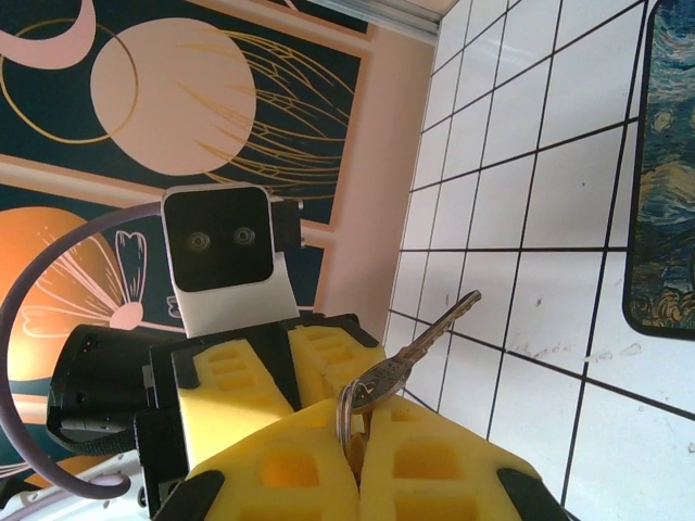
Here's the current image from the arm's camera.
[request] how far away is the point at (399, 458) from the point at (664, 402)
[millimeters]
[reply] 278
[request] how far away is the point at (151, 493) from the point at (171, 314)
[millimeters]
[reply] 571
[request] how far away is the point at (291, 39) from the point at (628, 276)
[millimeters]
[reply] 695
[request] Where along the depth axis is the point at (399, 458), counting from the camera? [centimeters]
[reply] 6.9
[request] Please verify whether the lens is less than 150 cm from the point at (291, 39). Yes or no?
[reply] yes
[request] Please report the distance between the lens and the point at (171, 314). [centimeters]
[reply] 69.4
